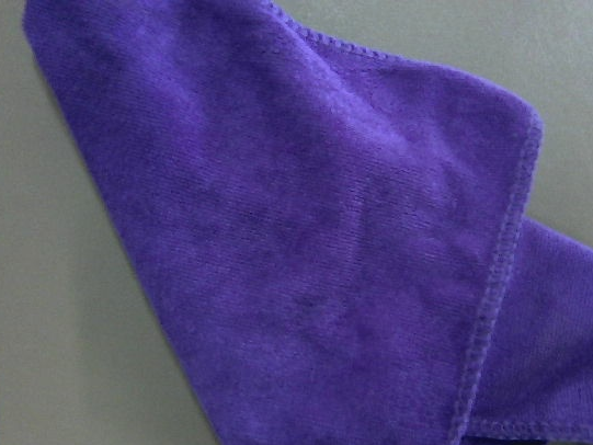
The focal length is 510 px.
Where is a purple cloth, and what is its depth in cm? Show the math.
Pixel: (385, 337)
Endpoints: (167, 335), (537, 149)
Apparent size = √((537 - 167)² + (335 - 149)²) = 414 px
Actual size ≈ 13.4 cm
Depth = focal length · actual size / apparent size = 510 · 13.4 / 414 = 16.5 cm
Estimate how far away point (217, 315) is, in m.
0.16
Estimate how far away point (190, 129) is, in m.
0.16
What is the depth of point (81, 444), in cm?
16.6
